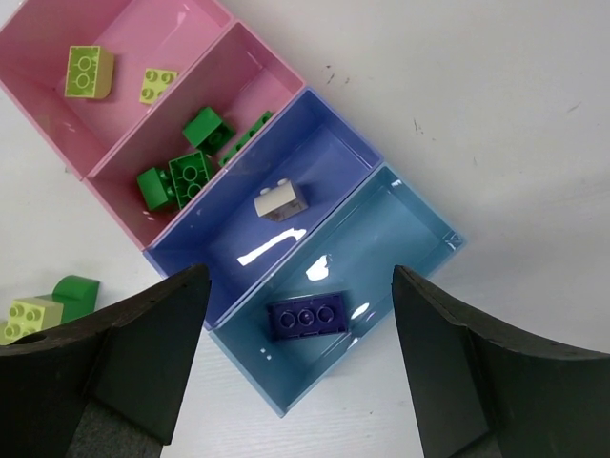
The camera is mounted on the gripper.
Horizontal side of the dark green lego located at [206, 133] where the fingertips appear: right
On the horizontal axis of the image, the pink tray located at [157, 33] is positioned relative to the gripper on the left.
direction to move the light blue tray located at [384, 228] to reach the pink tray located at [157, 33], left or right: left
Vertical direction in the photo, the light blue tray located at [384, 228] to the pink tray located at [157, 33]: up.
